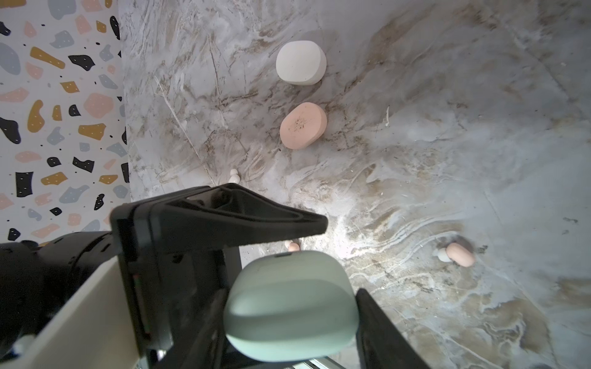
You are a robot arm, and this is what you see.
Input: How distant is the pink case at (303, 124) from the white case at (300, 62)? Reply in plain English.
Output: Roughly 2.6 inches.
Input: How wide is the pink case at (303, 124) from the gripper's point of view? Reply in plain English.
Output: My estimate is 2.4 inches.
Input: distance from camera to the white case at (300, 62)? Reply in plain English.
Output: Roughly 9.2 inches.
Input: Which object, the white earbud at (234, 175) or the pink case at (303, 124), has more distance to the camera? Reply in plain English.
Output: Looks like the white earbud.
